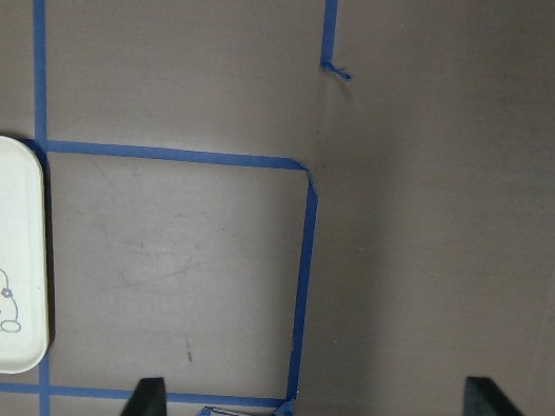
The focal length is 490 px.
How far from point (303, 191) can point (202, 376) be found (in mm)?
206

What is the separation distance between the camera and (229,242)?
1.462 feet

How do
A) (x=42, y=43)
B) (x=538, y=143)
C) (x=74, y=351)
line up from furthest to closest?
(x=74, y=351) > (x=538, y=143) > (x=42, y=43)

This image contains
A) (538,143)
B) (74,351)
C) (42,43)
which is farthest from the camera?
(74,351)

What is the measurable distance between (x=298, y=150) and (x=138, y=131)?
13.9cm

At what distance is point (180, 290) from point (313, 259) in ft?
0.415

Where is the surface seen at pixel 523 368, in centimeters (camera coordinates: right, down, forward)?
(24.4, 15.9, 48.1)

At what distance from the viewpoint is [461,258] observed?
454mm

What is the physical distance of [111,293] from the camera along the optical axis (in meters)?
0.453

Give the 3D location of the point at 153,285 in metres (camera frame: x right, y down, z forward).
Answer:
(-0.115, 0.072, 0.453)

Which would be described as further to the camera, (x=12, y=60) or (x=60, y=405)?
(x=60, y=405)

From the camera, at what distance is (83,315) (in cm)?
45.7

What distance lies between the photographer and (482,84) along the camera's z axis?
1.384ft

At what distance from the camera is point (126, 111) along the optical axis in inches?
16.51

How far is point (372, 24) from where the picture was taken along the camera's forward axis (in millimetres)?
409

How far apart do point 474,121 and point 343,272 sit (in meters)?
0.177

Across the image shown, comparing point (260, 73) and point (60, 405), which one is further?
point (60, 405)

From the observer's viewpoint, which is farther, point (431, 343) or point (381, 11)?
point (431, 343)

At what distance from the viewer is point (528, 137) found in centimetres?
43.2

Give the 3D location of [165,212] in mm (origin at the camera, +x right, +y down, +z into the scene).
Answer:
(-100, 4, 438)

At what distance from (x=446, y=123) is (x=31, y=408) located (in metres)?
0.475

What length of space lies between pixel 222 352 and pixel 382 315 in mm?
157

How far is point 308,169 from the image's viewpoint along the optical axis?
433mm
